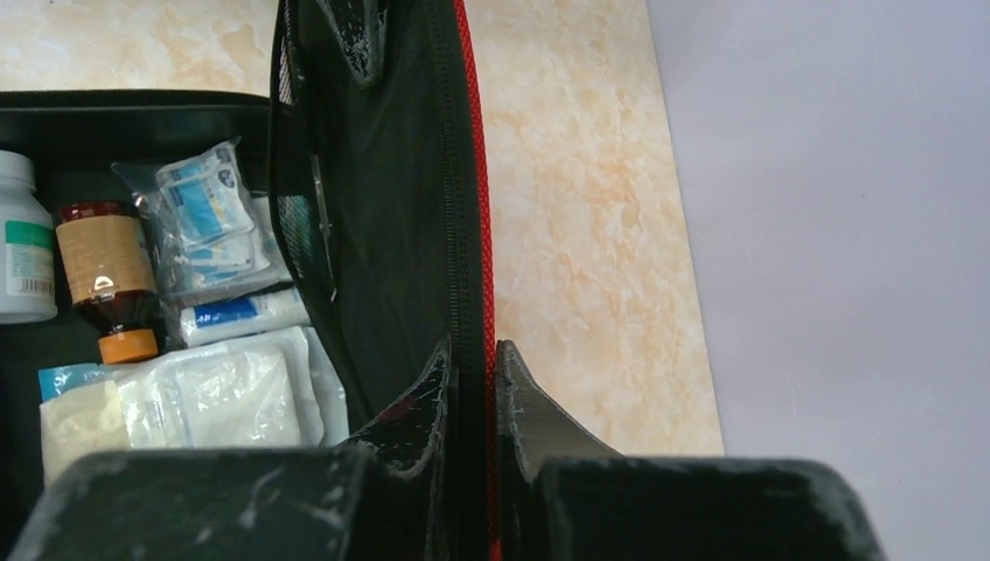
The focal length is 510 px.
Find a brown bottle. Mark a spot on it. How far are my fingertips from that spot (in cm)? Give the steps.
Where the fingertips would meet: at (481, 354), depth ~ 14.9 cm
Brown bottle: at (97, 227), depth ~ 30.4 cm
Forward = object depth - fingertip depth = 30.4 - 14.9 = 15.5 cm
Right of the fingertips ~ -23.9 cm
Down from the fingertips ~ -5.5 cm
Straight-line distance = sqrt(forward**2 + right**2 + down**2) = sqrt(15.5**2 + (-23.9)**2 + (-5.5)**2) = 29.0 cm
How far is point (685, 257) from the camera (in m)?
0.575
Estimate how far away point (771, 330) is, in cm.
50.0
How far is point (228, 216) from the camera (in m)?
0.349
